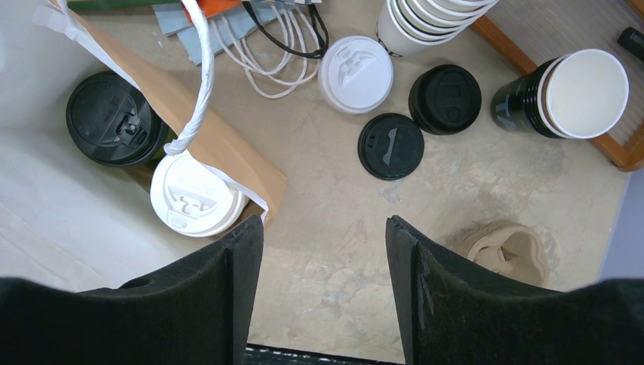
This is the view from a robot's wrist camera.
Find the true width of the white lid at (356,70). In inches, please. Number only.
3.5
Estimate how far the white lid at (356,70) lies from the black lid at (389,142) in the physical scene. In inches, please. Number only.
4.0
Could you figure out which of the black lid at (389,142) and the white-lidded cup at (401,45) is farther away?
black lid
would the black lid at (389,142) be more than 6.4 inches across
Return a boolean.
False
